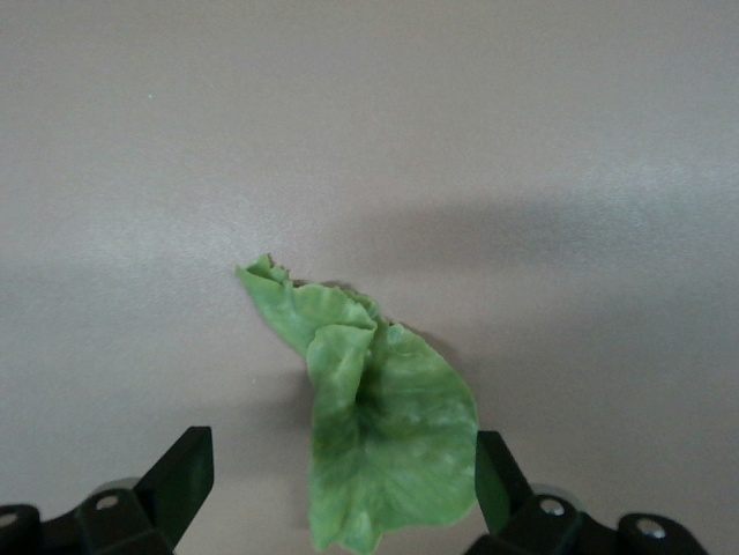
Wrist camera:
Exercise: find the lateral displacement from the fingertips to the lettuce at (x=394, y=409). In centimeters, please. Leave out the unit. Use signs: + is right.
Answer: 2.0
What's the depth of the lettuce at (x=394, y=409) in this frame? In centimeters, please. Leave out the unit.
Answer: 20.3
